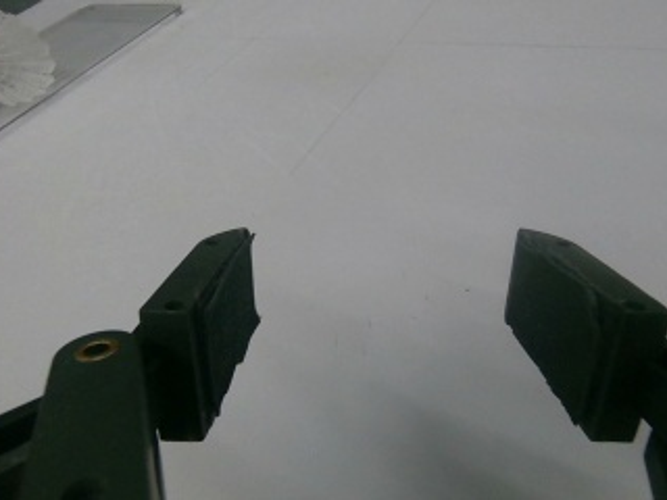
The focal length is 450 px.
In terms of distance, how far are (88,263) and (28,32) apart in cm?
24.3

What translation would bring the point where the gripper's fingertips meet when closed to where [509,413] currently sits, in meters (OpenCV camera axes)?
(0.037, 0.039, 0.012)

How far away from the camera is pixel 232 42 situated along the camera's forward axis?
0.345m

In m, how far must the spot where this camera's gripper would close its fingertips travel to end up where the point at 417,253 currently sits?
0.060

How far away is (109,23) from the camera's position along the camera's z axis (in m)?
0.431

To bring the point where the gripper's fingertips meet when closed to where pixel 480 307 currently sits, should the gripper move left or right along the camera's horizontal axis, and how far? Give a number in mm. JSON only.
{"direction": "right", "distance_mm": 37}

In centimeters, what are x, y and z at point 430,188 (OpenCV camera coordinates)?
(4.1, -2.6, 19.1)

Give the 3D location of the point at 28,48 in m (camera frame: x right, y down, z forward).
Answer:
(-0.230, -0.152, 0.345)

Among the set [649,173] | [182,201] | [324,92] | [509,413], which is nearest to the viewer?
[509,413]

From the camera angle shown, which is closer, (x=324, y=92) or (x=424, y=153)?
(x=424, y=153)

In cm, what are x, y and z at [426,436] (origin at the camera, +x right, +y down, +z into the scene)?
(2.6, 5.2, 12.5)

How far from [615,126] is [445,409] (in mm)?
149

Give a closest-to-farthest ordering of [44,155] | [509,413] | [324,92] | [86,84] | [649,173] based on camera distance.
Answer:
1. [509,413]
2. [649,173]
3. [324,92]
4. [44,155]
5. [86,84]

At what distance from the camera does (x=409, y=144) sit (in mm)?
214

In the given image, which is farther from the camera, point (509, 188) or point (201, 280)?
point (509, 188)

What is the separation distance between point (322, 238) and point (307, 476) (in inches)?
3.54

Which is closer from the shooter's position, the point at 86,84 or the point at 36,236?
the point at 36,236

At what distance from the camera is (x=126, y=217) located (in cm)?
22.4

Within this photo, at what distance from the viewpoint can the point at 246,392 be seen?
146mm

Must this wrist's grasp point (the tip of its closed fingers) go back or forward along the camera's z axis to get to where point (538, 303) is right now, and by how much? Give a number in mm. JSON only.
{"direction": "back", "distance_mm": 24}

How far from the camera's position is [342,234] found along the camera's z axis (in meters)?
0.184

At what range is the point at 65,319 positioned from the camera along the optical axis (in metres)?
0.186

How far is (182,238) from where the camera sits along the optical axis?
0.671ft

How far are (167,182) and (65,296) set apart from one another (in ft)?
0.244

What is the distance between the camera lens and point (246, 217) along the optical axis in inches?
8.04

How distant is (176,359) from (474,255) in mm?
120
